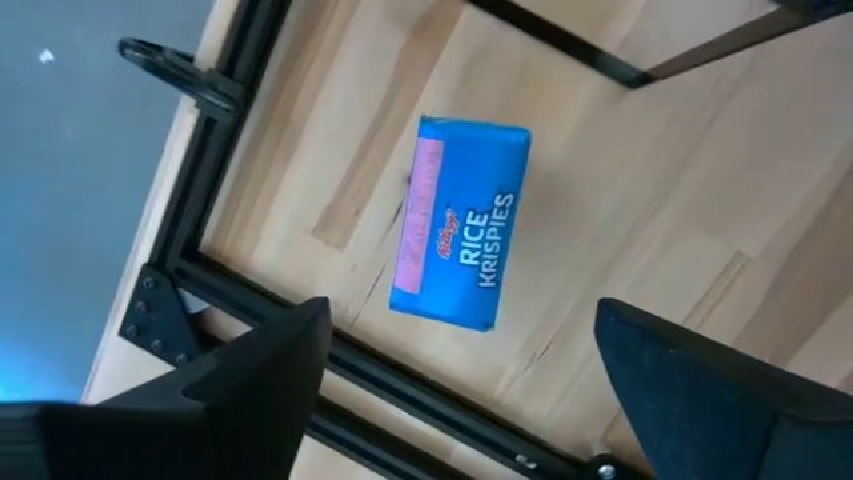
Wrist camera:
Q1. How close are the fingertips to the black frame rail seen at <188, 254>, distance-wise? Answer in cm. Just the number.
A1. 25.3

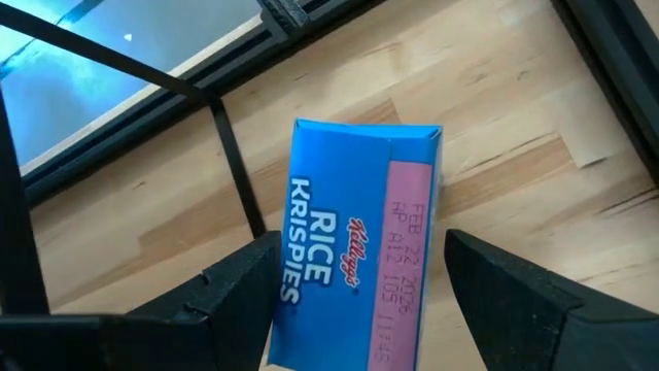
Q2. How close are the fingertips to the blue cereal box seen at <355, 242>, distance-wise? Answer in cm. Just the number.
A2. 2.6

